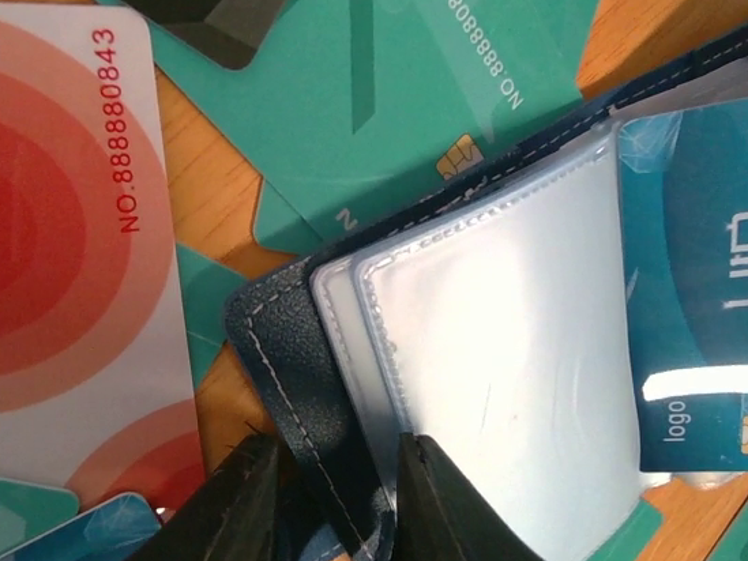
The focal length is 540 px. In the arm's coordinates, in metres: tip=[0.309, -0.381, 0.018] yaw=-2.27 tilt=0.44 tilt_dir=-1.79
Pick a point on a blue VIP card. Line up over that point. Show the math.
Blue VIP card: pixel (698, 166)
Spot straight below the gripper: (328, 449)
Gap right in the picture ≈ 0.061 m
Gap up in the picture ≈ 0.053 m
Picture right, in the arm's axes = (cos(yaw), sin(yaw)) = (cos(-2.27), sin(-2.27)) = (-0.644, -0.765)
Picture up, in the arm's axes = (-sin(yaw), cos(yaw)) = (0.765, -0.644)
Move = gap right × picture right + gap up × picture up = 0.061 × (-0.644, -0.765) + 0.053 × (0.765, -0.644) = (0.001, -0.081) m
Target = tip + move = (0.309, -0.381) + (0.001, -0.081) = (0.310, -0.462) m
Distance to move = √(0.001² + (-0.081)²) = 0.081 m
Lined up to begin with (within 0.02 m)? 0.081 ≥ 0.02, so no
